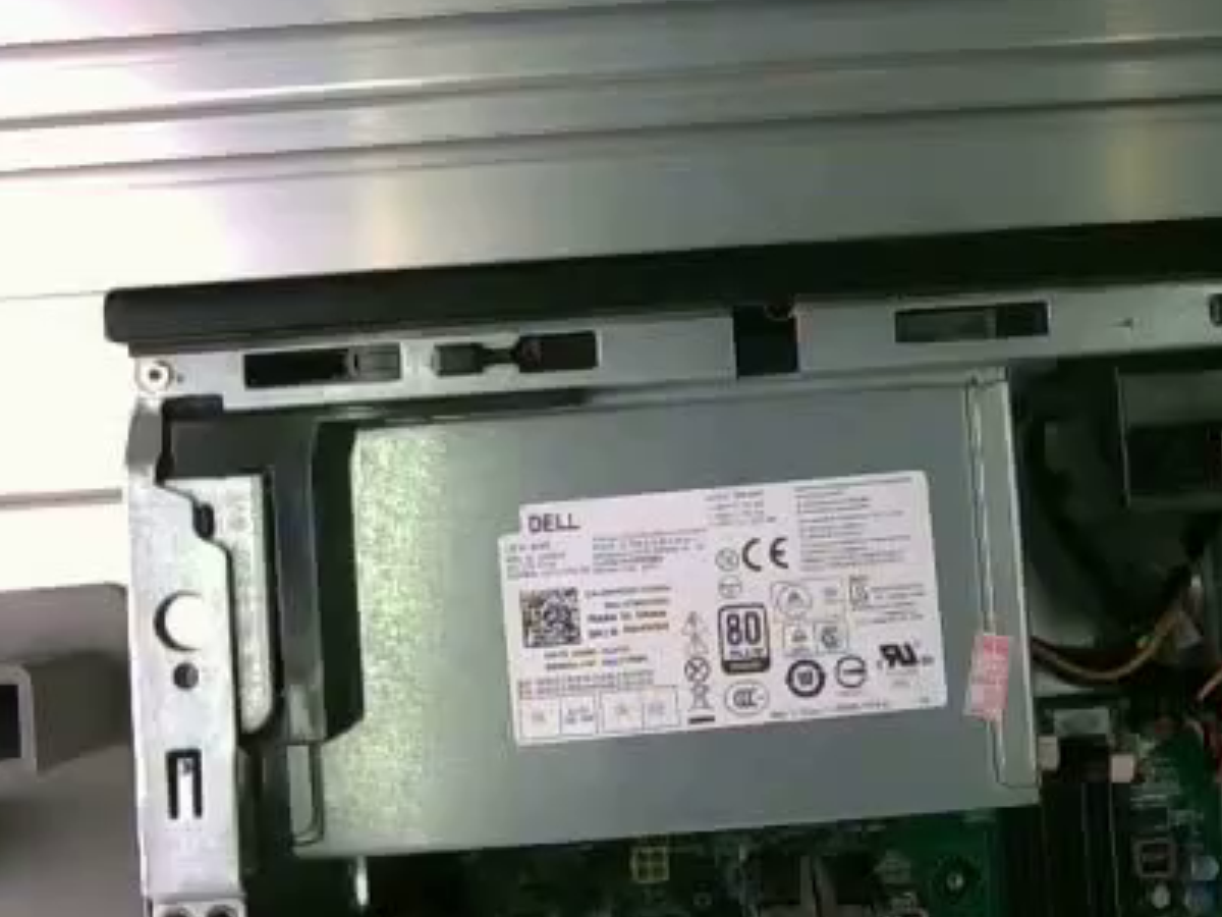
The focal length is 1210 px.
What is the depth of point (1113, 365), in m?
0.22
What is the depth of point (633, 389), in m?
0.21
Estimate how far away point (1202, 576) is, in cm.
35.6
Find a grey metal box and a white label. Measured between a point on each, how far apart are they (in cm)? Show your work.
Grey metal box: at (432, 774), depth ~ 21.4 cm
White label: at (737, 606), depth ~ 21.6 cm
Offset in the image plane ~ 6.2 cm
Depth offset = 21.6 - 21.4 = 0.2 cm
Distance = sqrt(offset in the image plane**2 + depth offset**2) = sqrt(6.2**2 + 0.2**2) = 6.2 cm
